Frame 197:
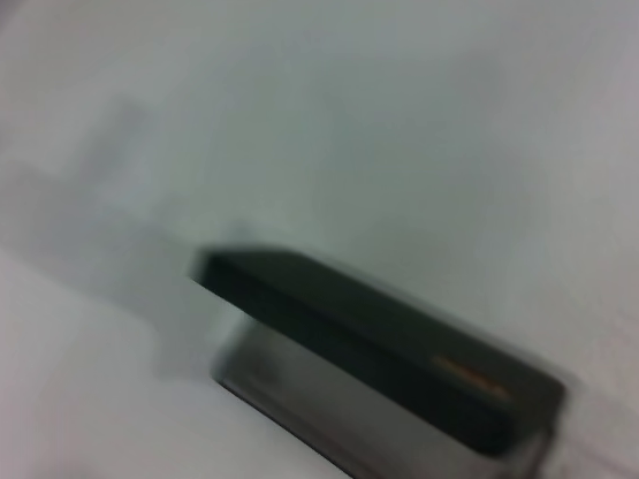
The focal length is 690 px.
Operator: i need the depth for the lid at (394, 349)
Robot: 27.5 cm.
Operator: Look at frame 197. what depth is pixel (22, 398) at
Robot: 44.0 cm.
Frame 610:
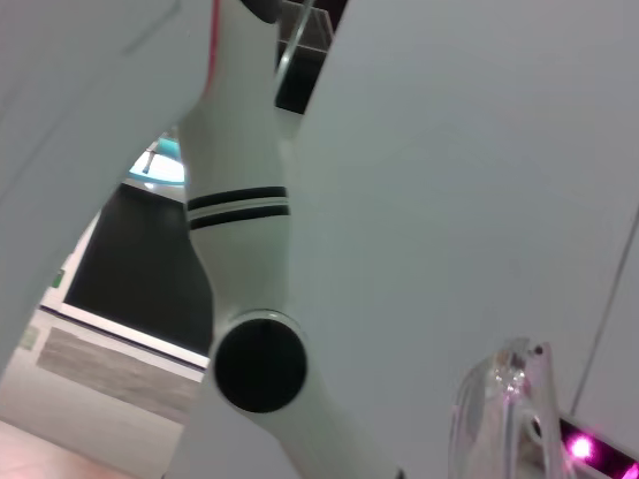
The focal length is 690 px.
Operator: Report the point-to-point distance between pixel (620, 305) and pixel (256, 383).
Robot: 46.1 cm.
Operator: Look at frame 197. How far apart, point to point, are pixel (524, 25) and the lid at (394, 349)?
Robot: 21.4 cm.
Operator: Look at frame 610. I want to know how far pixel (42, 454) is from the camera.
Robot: 247.1 cm.
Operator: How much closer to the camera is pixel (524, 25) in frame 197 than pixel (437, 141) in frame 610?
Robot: 38.9 cm.
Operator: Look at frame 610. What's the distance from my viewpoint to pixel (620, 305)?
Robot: 72.4 cm.
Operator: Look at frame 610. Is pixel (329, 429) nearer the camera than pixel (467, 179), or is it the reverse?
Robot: Pixel (329, 429).
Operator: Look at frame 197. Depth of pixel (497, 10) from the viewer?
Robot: 40.1 cm.
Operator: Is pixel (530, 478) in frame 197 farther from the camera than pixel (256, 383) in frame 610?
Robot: Nope.
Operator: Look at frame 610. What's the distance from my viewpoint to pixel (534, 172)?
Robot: 75.9 cm.
